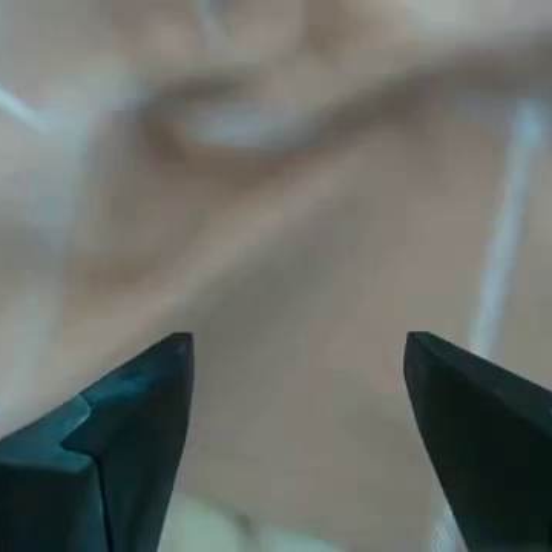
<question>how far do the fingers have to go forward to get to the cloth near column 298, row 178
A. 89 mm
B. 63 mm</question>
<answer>A</answer>
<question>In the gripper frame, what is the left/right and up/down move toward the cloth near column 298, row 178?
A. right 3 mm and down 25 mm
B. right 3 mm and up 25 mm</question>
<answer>B</answer>
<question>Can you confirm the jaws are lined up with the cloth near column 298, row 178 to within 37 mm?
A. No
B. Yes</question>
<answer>B</answer>
